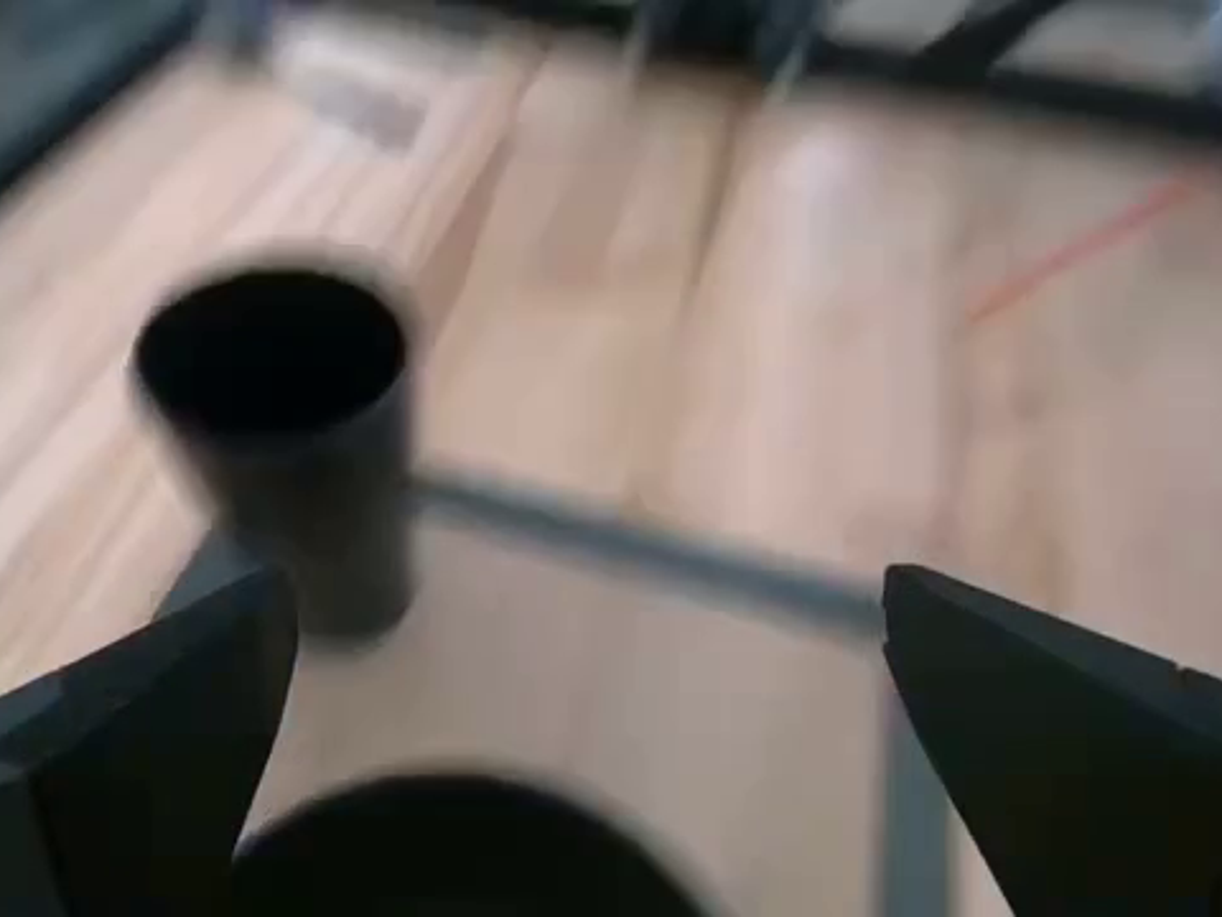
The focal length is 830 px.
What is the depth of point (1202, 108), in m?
0.557
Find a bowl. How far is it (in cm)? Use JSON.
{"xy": [441, 862], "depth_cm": 22.7}
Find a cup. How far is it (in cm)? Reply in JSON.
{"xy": [276, 419], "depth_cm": 28.4}
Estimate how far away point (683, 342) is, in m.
0.426
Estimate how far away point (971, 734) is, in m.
0.089
